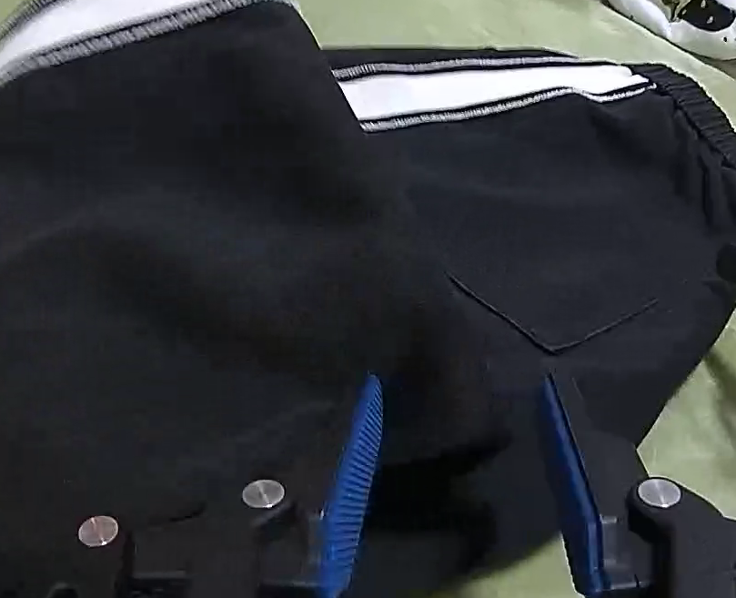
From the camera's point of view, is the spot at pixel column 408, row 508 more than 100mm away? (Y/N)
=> Y
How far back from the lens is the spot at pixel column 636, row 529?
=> Around 68mm
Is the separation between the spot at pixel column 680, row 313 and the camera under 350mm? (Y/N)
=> Y
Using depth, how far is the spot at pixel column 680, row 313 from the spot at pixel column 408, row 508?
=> Around 181mm
